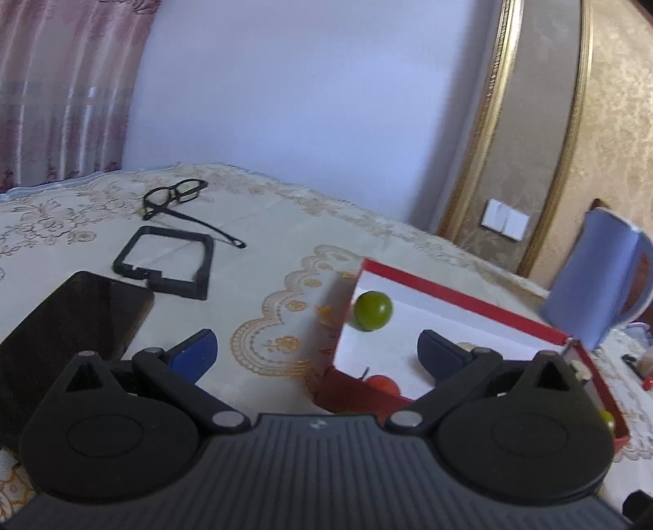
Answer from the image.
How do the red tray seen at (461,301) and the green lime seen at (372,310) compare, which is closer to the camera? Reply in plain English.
That's the green lime.
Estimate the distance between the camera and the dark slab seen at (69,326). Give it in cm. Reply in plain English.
14.3 centimetres from the camera.
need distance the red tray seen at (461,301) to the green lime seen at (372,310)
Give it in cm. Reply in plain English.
~13.2 centimetres
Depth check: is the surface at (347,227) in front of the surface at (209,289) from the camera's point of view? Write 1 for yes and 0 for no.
0
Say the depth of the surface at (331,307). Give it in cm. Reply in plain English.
I'd estimate 28.1 centimetres.
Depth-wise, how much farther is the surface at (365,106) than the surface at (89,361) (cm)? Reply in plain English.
My estimate is 80.7 centimetres.
